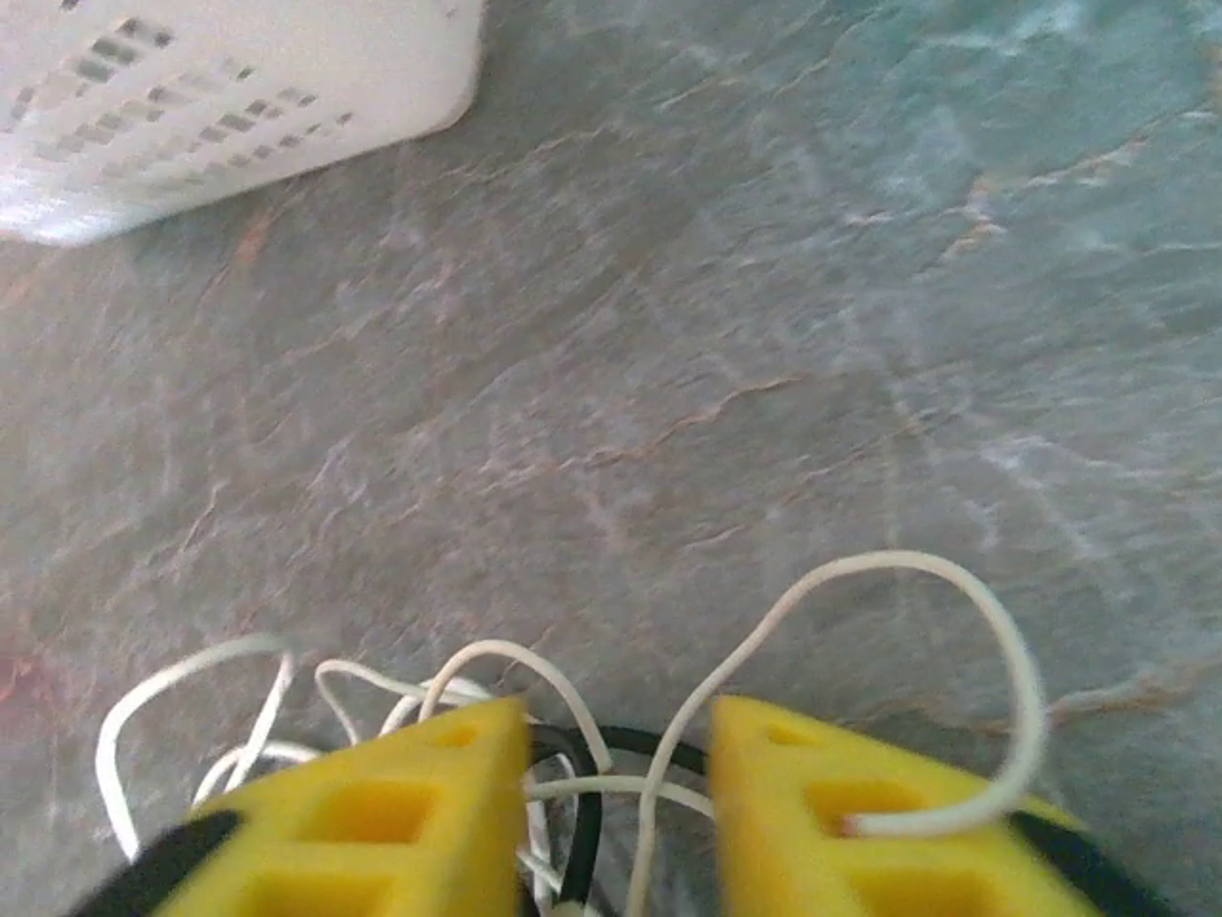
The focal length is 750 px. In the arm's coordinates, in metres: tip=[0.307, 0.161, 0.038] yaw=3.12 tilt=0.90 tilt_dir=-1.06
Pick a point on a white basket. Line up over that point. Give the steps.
White basket: at (146, 109)
Going straight down, the gripper lands at: (706, 722)
Offset right in the image ≈ -0.094 m
Offset up in the image ≈ 0.117 m
Image right, in the arm's axes = (cos(yaw), sin(yaw)) = (cos(3.12), sin(3.12)) = (-1.000, 0.022)
Image up, in the arm's axes = (-sin(yaw), cos(yaw)) = (-0.022, -1.000)
Move = offset right × image right + offset up × image up = -0.094 × (-1.000, 0.022) + 0.117 × (-0.022, -1.000) = (0.091, -0.119) m
New position = tip + move = (0.307, 0.161) + (0.091, -0.119) = (0.398, 0.042) m
Length of the move = √(0.091² + (-0.119)²) = 0.150 m
Lined up to begin with (within 0.02 m)? 0.150 ≥ 0.02, so no
